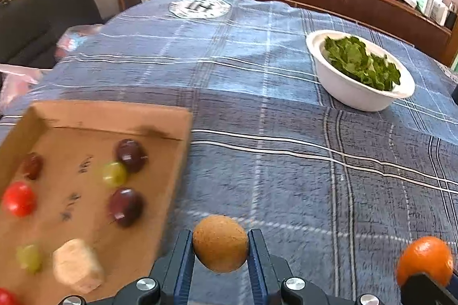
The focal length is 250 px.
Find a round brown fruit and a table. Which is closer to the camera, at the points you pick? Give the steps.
Round brown fruit: at (220, 245), depth ≈ 10.7 cm
Table: at (353, 191), depth ≈ 20.1 cm
Compare the depths: 10.7 < 20.1
Closer to the camera: round brown fruit
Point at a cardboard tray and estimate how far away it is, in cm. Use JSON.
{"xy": [167, 134], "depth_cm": 22.9}
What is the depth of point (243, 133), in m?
0.239
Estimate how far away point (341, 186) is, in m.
0.203
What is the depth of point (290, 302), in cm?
7.3
